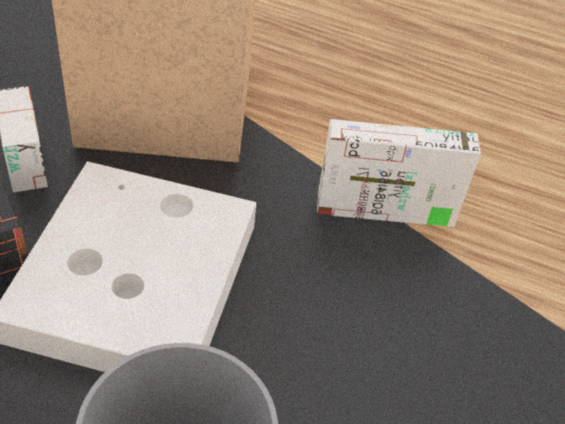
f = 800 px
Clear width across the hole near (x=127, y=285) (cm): 1.6
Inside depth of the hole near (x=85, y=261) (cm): 1.2
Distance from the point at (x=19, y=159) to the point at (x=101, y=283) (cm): 10.0
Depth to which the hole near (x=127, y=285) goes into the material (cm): 1.4
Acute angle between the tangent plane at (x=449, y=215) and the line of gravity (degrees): 0
